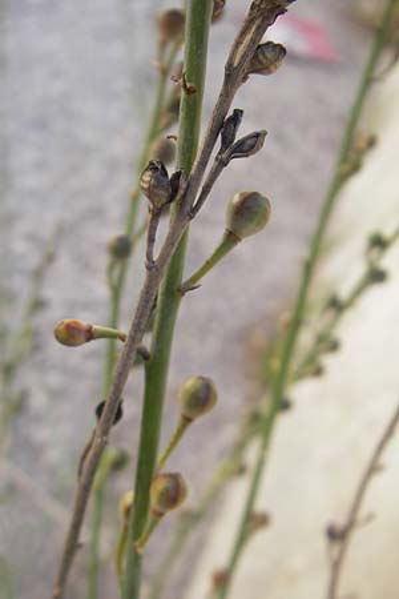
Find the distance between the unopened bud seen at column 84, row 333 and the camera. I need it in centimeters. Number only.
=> 20.9
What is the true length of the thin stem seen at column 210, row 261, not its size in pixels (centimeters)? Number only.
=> 1.1
